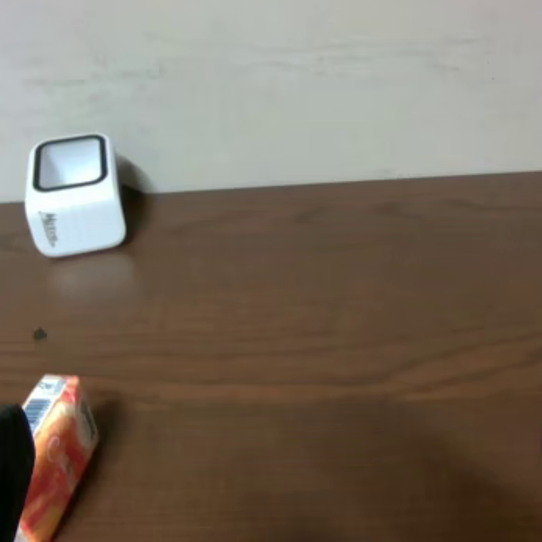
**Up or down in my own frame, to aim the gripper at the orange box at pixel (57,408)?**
down

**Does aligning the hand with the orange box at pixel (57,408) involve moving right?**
no

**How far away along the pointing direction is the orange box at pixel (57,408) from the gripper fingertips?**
12.9 centimetres

